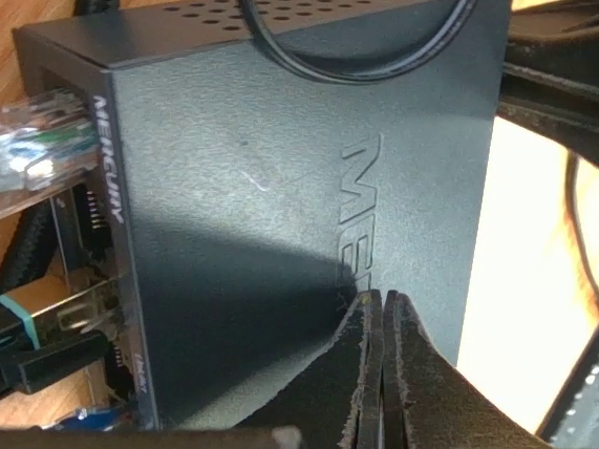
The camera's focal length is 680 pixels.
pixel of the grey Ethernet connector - (13, 144)
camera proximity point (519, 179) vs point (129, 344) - point (129, 344)
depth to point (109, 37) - 96mm
